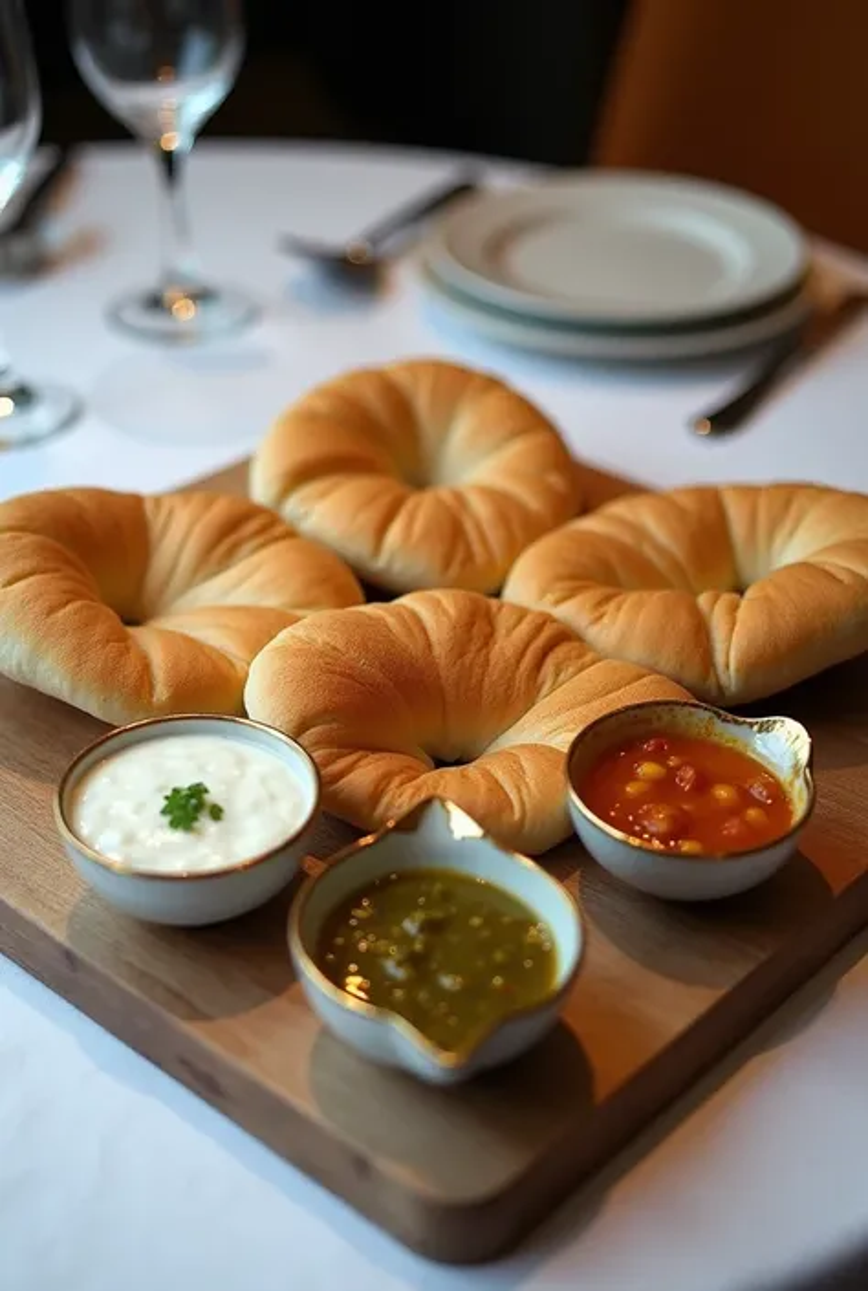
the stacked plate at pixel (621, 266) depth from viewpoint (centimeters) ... 112.6
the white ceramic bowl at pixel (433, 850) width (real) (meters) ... 0.080
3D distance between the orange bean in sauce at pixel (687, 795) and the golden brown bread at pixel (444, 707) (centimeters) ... 9.5
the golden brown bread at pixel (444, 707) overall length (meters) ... 0.147
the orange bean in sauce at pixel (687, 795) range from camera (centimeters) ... 75.5
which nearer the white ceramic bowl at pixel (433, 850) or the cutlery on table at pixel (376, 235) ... white ceramic bowl
